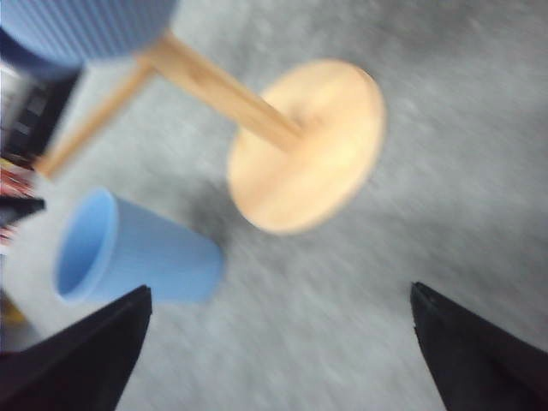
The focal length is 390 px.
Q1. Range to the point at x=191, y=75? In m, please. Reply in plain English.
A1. The point at x=191, y=75 lies at roughly 0.236 meters from the camera.

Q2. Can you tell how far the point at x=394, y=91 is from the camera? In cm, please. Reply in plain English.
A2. The range from the camera to the point at x=394, y=91 is 27.6 centimeters.

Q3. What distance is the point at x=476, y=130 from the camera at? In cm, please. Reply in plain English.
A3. The z-distance from the camera to the point at x=476, y=130 is 22.8 centimeters.

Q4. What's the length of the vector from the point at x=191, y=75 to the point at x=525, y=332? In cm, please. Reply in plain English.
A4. The straight-line distance between the point at x=191, y=75 and the point at x=525, y=332 is 22.5 centimeters.

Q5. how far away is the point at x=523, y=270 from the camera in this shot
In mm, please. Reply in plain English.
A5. From the viewpoint of this photo, the point at x=523, y=270 is 190 millimeters away.

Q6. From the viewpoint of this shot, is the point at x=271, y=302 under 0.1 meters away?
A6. No

